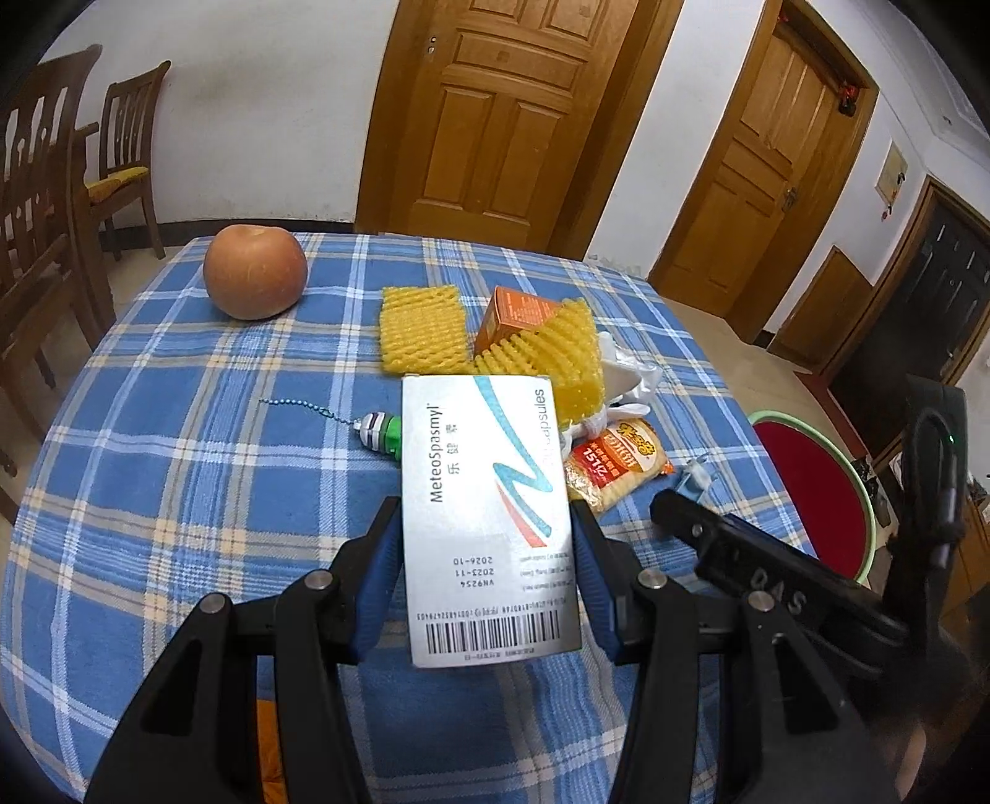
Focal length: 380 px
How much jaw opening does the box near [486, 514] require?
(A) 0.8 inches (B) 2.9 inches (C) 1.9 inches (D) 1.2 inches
(C) 1.9 inches
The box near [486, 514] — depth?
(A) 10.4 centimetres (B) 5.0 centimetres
(A) 10.4 centimetres
